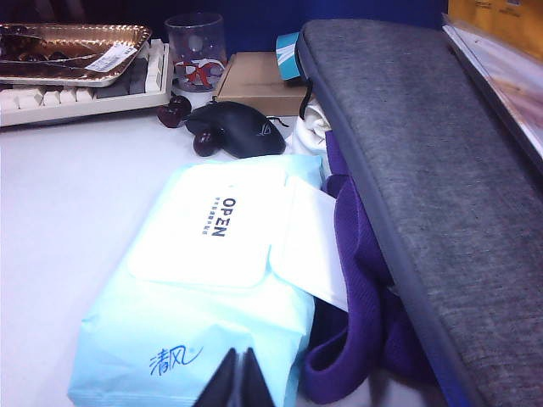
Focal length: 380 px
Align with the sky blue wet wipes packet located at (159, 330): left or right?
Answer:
For the sky blue wet wipes packet located at (159, 330), it's left.
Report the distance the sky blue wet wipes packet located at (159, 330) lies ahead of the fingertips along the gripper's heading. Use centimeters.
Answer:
It's 6.2 centimeters.
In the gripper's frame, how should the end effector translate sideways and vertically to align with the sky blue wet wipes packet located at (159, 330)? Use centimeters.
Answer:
To line the gripper up with the sky blue wet wipes packet located at (159, 330) in its own frame, it should move 4.8 centimeters to the left and 6.6 centimeters down.
